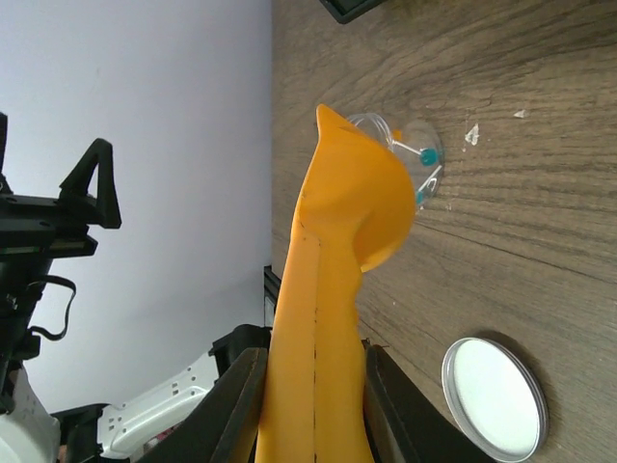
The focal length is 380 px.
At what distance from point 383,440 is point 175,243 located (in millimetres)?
743

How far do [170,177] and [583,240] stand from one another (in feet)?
2.215

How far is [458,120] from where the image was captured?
11.55 inches

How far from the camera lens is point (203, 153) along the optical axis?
0.743 m

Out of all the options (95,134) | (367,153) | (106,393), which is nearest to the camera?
(367,153)

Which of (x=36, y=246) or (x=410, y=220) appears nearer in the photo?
(x=410, y=220)

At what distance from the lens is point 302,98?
576 mm

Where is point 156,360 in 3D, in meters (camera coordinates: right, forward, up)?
(-0.317, 0.789, -0.272)

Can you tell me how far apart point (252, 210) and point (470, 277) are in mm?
571

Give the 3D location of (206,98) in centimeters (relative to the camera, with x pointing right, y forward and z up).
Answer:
(-19.3, 72.5, 25.6)

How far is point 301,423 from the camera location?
0.074m

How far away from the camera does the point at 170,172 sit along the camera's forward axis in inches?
28.56

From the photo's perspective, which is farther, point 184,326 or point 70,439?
point 184,326

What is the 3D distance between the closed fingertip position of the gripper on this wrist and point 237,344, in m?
0.434

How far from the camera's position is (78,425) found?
20.45 inches

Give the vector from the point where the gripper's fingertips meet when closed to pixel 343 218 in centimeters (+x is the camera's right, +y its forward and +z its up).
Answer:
(1.1, 2.8, 3.9)

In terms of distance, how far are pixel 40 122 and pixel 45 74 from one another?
0.264 ft

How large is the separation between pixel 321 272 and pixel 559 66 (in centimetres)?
21.5

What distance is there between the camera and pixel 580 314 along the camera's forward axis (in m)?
0.218

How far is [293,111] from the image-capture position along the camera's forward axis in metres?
0.613

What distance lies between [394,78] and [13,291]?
0.381m

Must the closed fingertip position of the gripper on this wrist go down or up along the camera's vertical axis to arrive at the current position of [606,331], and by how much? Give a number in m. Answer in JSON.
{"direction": "down", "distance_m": 0.021}

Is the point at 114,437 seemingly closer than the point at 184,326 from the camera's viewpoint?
Yes

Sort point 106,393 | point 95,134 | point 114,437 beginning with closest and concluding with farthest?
point 114,437, point 95,134, point 106,393

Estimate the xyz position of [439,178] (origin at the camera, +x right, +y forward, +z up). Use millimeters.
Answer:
(112, 316, 44)

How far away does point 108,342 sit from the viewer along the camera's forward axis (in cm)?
74.3

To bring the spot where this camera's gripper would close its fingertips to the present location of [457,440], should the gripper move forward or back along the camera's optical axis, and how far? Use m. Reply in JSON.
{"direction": "back", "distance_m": 0.041}
